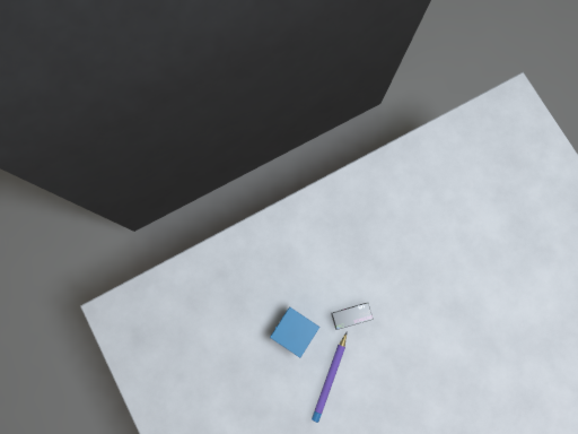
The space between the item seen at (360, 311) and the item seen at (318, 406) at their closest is 6 mm.
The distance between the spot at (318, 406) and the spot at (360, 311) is 149 mm.
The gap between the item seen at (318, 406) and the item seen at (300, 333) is 40 mm.
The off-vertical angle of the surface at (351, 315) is 89 degrees.
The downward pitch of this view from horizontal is 80 degrees.
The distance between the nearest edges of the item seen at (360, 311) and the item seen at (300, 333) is 24 mm.
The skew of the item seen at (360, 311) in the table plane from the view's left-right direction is 16 degrees.
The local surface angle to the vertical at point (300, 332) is 90 degrees.
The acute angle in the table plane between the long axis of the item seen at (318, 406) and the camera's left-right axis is 69 degrees.
